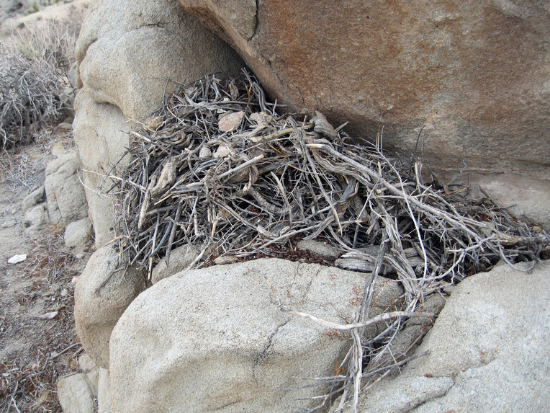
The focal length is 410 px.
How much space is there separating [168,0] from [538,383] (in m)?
3.33

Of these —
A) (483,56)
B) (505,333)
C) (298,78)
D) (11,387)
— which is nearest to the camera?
(505,333)

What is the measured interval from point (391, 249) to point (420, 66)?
3.13ft

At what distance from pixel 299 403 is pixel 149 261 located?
47.6 inches

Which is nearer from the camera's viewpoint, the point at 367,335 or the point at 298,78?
the point at 367,335

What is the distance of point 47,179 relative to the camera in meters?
4.47

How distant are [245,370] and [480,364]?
0.94 metres

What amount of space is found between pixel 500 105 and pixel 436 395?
1.47m

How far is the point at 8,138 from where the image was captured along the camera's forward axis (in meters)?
5.48

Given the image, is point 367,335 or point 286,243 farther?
point 286,243

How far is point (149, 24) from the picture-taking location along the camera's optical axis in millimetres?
3160

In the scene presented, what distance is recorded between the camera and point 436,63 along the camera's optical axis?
209 centimetres

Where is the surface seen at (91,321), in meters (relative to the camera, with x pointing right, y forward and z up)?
(-1.15, 2.59, -0.72)

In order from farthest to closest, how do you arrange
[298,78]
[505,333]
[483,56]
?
[298,78], [483,56], [505,333]

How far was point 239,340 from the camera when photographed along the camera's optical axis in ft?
5.76

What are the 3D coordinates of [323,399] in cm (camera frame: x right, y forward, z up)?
(20, 174, -81)

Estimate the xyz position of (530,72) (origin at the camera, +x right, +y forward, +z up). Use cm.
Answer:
(125, 201, 65)

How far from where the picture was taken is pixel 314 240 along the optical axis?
7.51 ft

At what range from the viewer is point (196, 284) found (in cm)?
201

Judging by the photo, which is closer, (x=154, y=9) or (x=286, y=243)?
(x=286, y=243)

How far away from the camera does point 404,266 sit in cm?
201

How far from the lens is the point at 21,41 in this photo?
681cm

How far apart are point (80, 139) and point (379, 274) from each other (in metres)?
3.00
